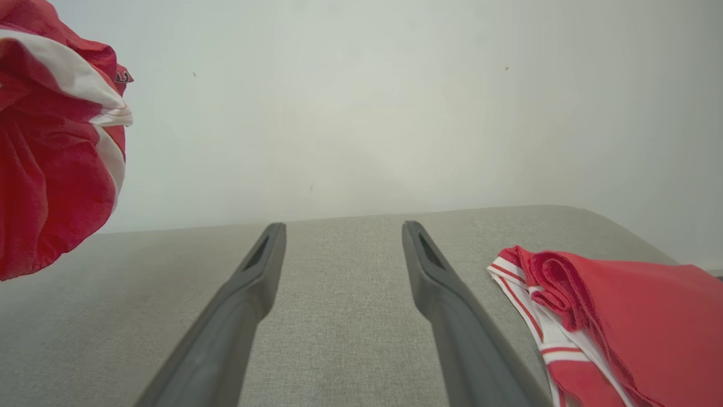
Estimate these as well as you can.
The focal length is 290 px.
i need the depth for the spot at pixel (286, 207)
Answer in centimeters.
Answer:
63.4 cm.
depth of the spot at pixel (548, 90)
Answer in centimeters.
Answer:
53.0 cm.
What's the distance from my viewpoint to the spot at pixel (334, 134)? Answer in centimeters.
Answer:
57.5 cm.
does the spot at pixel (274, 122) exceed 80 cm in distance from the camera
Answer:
No.
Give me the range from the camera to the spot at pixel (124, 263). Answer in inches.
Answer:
14.8 in.
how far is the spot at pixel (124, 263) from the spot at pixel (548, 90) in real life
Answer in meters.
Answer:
0.724 m.
